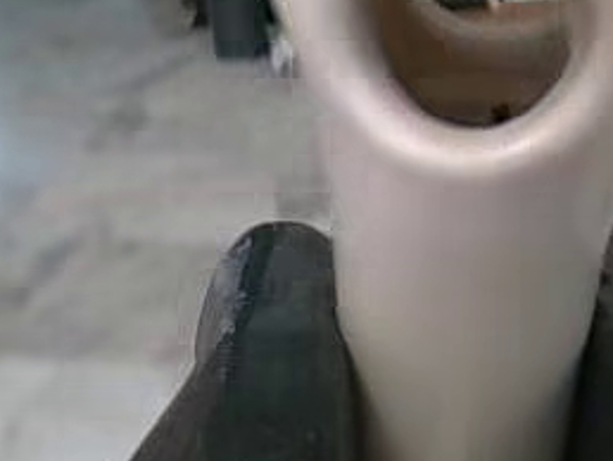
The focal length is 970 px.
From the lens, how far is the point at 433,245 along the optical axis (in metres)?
0.07

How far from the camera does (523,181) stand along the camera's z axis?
6.2 centimetres

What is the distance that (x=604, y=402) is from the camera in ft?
0.24

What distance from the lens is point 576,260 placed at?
68 millimetres

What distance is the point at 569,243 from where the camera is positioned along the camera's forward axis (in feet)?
0.22

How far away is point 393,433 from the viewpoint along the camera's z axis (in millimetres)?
77

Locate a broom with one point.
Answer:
(476, 89)

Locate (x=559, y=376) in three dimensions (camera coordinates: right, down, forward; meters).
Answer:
(0.020, 0.012, 0.075)

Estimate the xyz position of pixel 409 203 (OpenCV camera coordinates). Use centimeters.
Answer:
(0.7, -0.2, 6.4)

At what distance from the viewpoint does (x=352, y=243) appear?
7.1 centimetres

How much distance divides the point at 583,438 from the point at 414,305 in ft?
0.07

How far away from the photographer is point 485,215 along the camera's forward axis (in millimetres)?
63
